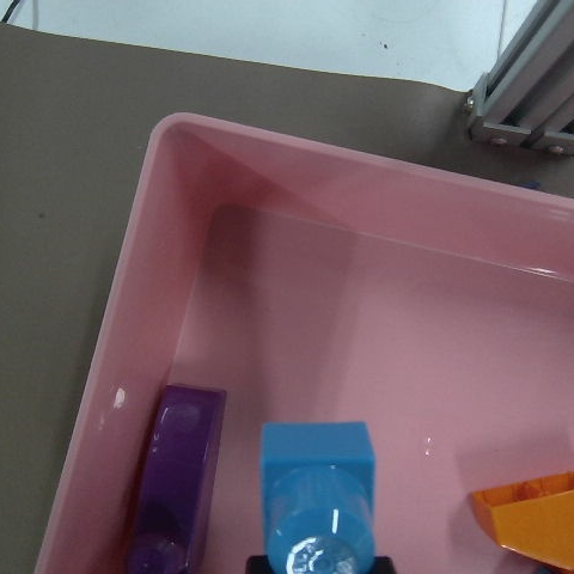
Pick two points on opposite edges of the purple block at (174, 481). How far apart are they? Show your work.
Actual size: about 3.7 cm
Edges: (143, 477), (211, 487)
Size in the image = sqrt((211 - 143)^2 + (487 - 477)^2) = 69 px
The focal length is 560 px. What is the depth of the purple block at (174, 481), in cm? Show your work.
Depth = focal length * actual size / size in the image = 560 * 3.7 / 69 = 30.0 cm
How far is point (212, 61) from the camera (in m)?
0.346
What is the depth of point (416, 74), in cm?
45.1
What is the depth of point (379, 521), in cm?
31.0
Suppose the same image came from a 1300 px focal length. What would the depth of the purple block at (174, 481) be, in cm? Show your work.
Depth = focal length * actual size / size in the image = 1300 * 3.7 / 69 = 69.7 cm
